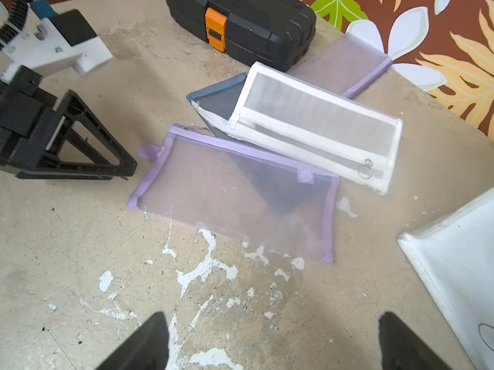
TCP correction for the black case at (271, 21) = Left 0 in, up 5 in.
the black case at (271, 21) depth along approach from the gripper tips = 15 in.
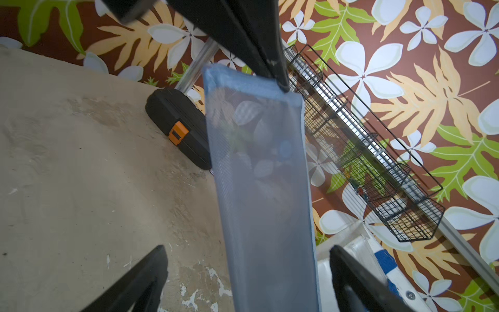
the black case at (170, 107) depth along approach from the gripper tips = 15 in.
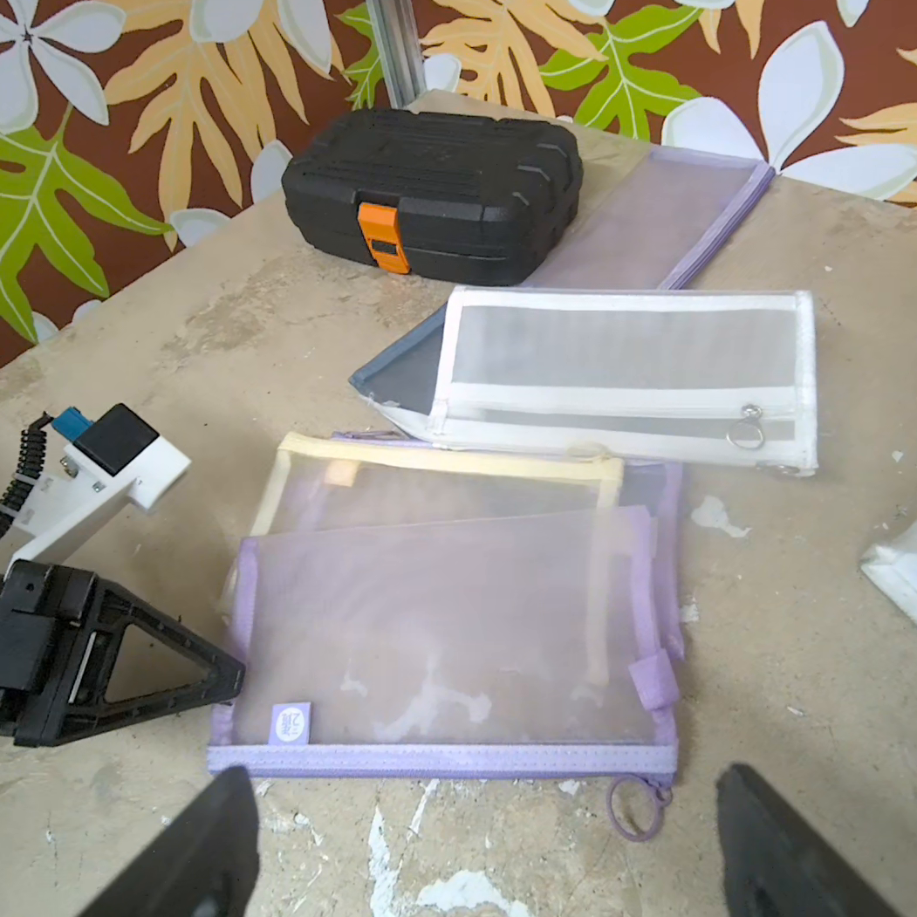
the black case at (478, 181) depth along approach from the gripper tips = 17 in.
